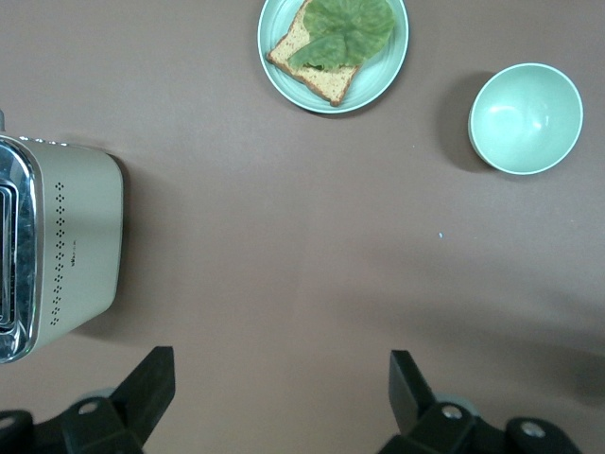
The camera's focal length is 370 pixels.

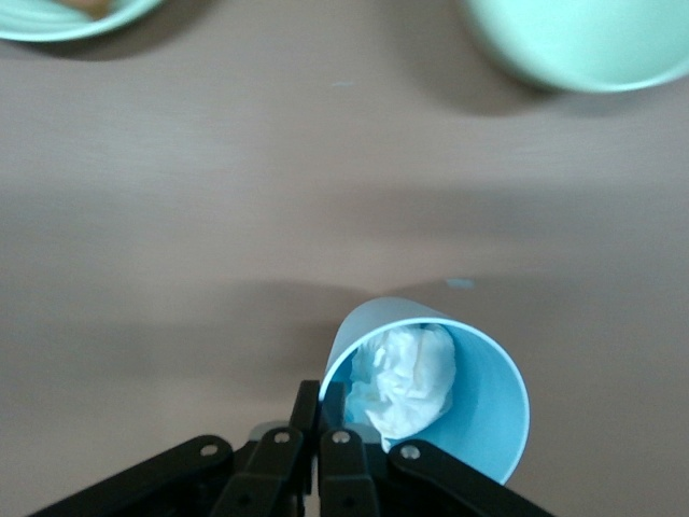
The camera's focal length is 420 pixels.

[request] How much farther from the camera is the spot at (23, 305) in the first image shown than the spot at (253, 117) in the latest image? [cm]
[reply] 15.6 cm
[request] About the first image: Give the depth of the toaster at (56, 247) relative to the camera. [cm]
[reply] 40.8 cm
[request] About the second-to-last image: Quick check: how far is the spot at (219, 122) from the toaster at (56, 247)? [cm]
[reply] 26.4 cm
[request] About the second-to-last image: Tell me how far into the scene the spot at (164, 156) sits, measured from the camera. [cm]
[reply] 54.0 cm
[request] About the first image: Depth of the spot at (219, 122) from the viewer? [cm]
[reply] 52.9 cm
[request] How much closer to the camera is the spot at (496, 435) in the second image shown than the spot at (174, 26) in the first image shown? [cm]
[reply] 36.0 cm
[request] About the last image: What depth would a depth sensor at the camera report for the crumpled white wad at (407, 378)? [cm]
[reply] 18.1 cm
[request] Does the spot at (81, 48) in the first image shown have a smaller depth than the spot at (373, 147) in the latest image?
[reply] no
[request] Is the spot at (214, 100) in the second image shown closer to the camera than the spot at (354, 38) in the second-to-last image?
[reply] yes
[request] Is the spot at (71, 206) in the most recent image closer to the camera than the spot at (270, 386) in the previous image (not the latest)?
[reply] yes
